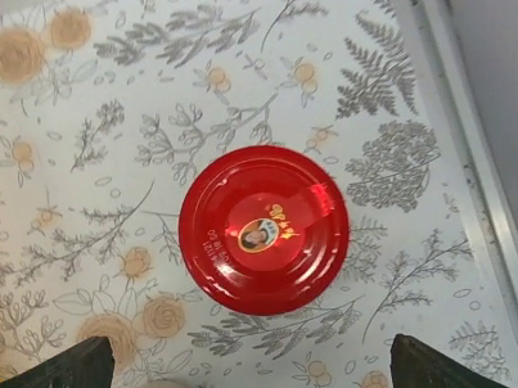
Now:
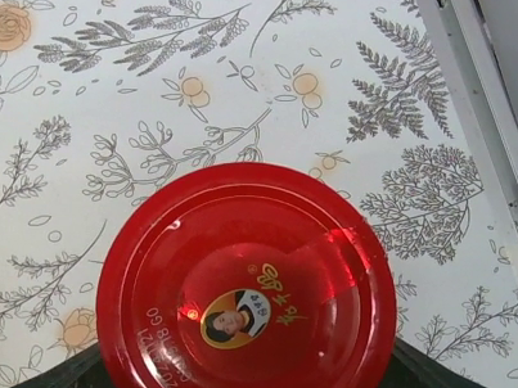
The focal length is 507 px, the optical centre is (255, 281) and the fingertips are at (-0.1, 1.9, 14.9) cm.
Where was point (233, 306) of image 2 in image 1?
[257, 228]
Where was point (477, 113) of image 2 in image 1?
[440, 93]
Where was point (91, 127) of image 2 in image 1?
[140, 109]
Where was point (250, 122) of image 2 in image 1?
[261, 104]
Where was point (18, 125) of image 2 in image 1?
[84, 107]
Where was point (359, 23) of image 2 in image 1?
[346, 23]
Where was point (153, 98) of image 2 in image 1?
[187, 85]
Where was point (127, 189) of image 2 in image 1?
[169, 157]
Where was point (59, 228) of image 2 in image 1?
[118, 186]
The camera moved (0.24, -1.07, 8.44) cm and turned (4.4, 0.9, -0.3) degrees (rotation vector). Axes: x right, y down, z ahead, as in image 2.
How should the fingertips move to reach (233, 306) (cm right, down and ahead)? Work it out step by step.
In image 1: (257, 228)
Lens distortion: small
Corrected for the turn = (257, 228) rotated by (-4.4, -0.9, 0.3) degrees = (249, 267)
Disparity in y = 267 - 306 = -39 px
Pixels from centre = 267 - 281 = -14 px
Depth = (focal length · move down - pixels from centre · move ahead) / disparity = (507 · (-1.07) - (-14) · 8.44) / (-39) = (-542.49 - (-118.16)) / (-39) = -424.33 / (-39) = 10.9 cm
Right of the camera = (x - centre x) · depth / focal length = (233 - 255) · 10.9 / 507 = -0.5 cm
Down from the camera = (y - centre y) · depth / focal length = (306 - 281) · 10.9 / 507 = 0.5 cm
From the fingertips = (right, down, depth) - fingertips = (-0.5, 0.5, 10.9) - (-0.1, 1.9, 14.9) = (-0.4, -1.4, -4.0) cm
Is that point where the fingertips would close? no
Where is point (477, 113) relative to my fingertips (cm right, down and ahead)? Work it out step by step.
In image 1: (440, 93)
Lens distortion: small
Corrected for the turn = (440, 93) rotated by (-4.4, -0.9, 0.3) degrees = (427, 138)
Disparity in x = 427 - 477 = -50 px
Pixels from centre = 427 - 255 = 172 px
Depth = (focal length · move right - pixels from centre · move ahead) / disparity = (507 · 0.24 - 172 · 8.44) / (-50) = (121.68 - 1451.68) / (-50) = -1330 / (-50) = 26.6 cm
Right of the camera ≈ 11.8 cm
Down from the camera ≈ -8.9 cm
From the fingertips = (right, down, depth) - fingertips = (11.8, -8.9, 26.6) - (-0.1, 1.9, 14.9) = (11.9, -10.8, 11.7) cm
Is that point where the fingertips would close? no
